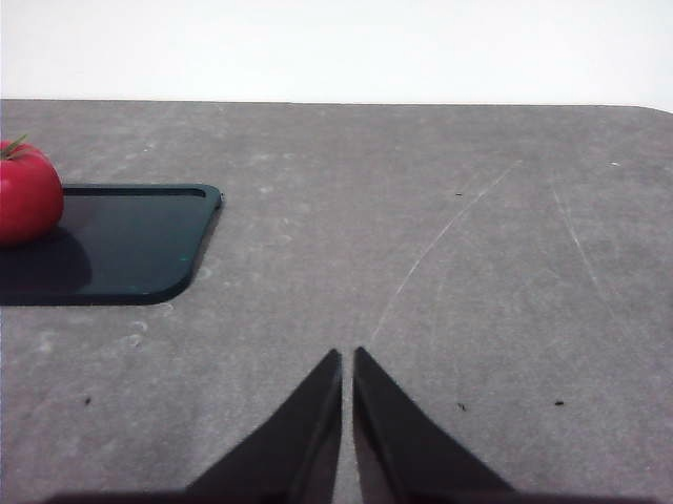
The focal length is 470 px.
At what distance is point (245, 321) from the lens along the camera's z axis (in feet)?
0.993

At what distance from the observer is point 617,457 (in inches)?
9.05

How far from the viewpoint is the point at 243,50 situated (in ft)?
2.158

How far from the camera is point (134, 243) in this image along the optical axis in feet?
1.203

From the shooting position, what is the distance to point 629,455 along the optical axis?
0.231 meters

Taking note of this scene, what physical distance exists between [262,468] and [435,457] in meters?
0.027

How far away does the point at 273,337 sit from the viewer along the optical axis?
11.47 inches

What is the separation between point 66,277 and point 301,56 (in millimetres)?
462

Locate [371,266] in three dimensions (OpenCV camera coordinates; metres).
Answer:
(0.020, 0.012, 0.358)

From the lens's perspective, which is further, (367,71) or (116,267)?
(367,71)

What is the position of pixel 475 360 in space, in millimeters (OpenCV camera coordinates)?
(77, 65, 281)

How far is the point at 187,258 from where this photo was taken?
34.5 cm

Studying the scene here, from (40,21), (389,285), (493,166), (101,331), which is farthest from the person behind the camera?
(40,21)

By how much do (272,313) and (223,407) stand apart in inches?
3.01

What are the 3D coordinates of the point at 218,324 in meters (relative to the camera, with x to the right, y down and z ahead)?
(-0.080, 0.047, 0.300)

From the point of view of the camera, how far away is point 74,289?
0.317m

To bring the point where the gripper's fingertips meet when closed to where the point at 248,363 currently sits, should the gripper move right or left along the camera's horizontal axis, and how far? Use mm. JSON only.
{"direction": "left", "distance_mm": 56}

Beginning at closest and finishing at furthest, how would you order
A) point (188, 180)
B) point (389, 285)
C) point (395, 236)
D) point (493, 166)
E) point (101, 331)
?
point (101, 331) < point (389, 285) < point (395, 236) < point (188, 180) < point (493, 166)

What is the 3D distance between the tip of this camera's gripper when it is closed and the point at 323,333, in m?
0.175

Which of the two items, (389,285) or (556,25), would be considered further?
(556,25)

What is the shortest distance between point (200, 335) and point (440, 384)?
14.6 centimetres

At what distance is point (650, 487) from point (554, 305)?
130mm

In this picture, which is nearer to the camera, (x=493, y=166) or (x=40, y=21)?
(x=493, y=166)

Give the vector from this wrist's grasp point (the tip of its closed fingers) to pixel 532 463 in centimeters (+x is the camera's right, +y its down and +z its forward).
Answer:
(8.8, 7.2, 10.3)

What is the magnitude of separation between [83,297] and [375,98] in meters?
0.509

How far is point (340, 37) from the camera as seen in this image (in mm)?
650

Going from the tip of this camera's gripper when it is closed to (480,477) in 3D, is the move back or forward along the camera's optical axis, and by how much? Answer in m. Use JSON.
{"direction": "back", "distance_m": 0.054}
